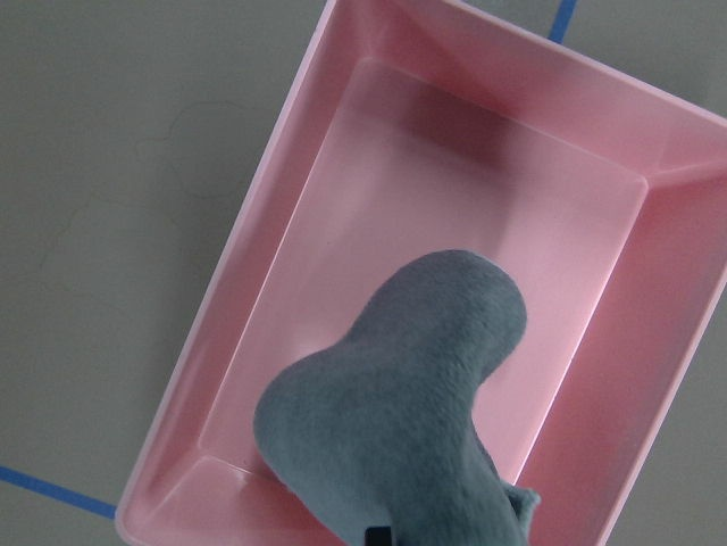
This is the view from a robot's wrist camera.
Operator: Is the surface at (531, 402) more than 20 cm from where the picture was taken?
Robot: Yes.
Operator: Is the surface at (290, 31) more than 60 cm from where the picture was taken?
Robot: No.
Operator: Is the surface at (253, 205) more than 11 cm from where the picture was taken?
Robot: Yes.
Operator: Is the surface at (543, 173) more than 17 cm from where the picture was taken?
Robot: Yes.
